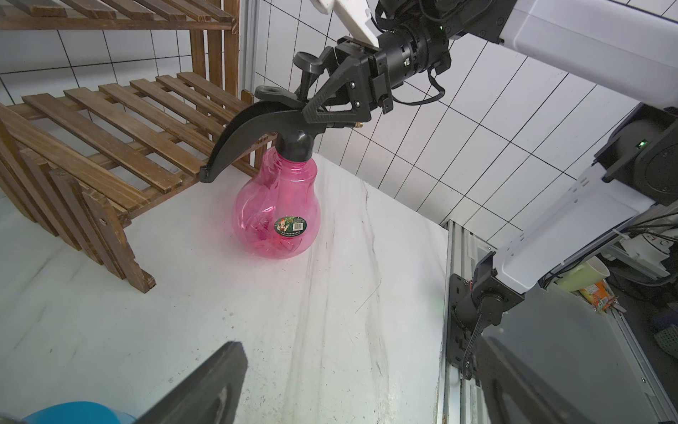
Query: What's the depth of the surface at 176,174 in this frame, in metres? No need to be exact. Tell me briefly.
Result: About 0.30 m.
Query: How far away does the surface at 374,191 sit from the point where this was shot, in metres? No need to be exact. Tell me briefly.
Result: 0.66 m from the camera.
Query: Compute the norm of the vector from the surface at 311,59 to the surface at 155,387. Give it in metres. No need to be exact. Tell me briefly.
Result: About 0.39 m apart.
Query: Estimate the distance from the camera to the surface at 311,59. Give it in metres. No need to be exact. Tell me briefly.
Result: 0.27 m or so.
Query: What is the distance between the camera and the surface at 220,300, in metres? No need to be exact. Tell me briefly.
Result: Maybe 0.36 m.
